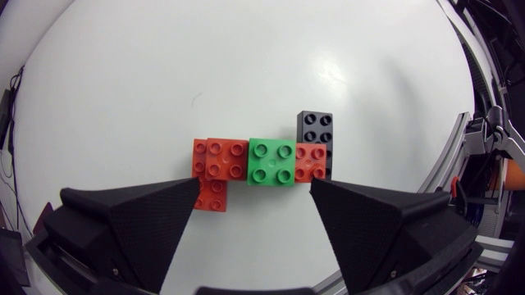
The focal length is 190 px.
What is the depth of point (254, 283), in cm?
19.4
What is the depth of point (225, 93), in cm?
22.1
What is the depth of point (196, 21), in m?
0.232
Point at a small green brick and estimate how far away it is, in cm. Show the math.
Location: (271, 152)
Endpoints: (248, 161), (295, 163)
Size in pixels = √((295 - 248)² + (163 - 161)²) = 47 px
Actual size ≈ 3.1 cm
Distance from the camera = focal length · actual size / size in pixels = 190 · 3.1 / 47 = 12.5 cm
